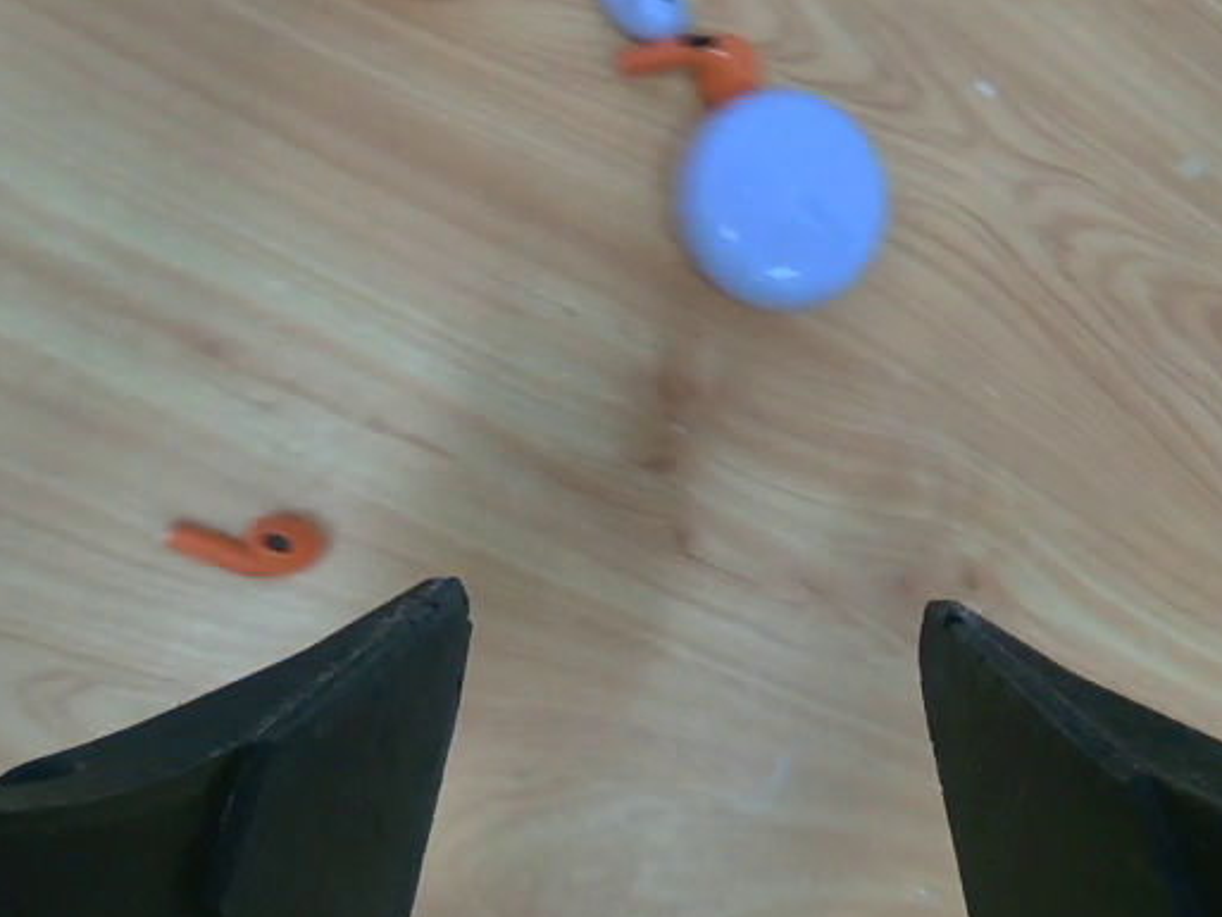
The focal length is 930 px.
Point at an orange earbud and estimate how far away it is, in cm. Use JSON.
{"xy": [282, 544], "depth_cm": 20.4}
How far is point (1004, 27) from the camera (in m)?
0.24
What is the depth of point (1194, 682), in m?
0.26
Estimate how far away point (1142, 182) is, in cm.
25.0
